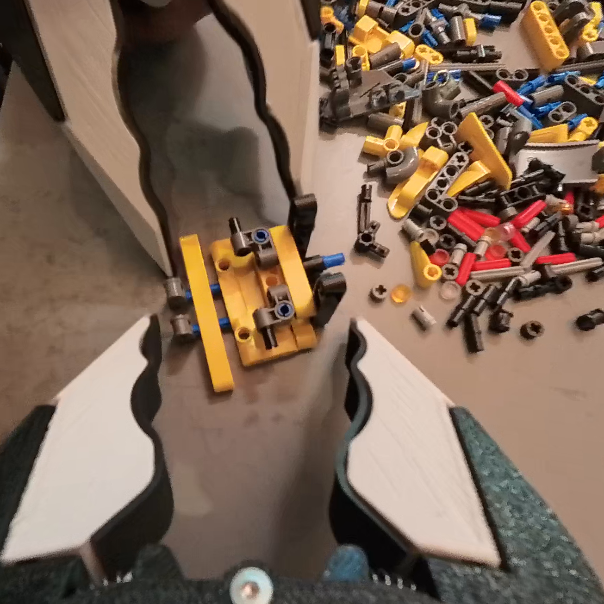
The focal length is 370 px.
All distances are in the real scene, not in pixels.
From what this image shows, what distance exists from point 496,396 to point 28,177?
0.234m

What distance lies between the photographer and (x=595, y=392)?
166 millimetres

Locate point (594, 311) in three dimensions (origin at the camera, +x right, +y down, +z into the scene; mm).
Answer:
(123, 7, 176)

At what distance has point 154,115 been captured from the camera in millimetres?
197

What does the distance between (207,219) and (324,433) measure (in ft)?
0.363

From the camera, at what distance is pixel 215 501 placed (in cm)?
13.1

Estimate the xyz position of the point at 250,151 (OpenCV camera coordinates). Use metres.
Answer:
(-0.027, -0.072, 0.195)

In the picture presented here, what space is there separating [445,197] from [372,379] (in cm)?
11.8

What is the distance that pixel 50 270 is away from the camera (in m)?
0.159

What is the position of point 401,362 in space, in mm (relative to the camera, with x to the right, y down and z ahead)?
(28, 18, 109)

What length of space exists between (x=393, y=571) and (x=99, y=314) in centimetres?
14.5

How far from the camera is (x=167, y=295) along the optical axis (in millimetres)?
152

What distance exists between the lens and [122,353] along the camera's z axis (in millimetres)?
102

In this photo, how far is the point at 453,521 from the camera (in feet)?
0.209

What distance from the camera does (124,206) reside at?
0.469 feet

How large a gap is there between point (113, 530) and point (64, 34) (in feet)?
0.470

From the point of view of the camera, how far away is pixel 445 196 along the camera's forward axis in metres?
0.186

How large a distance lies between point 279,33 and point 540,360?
161 mm
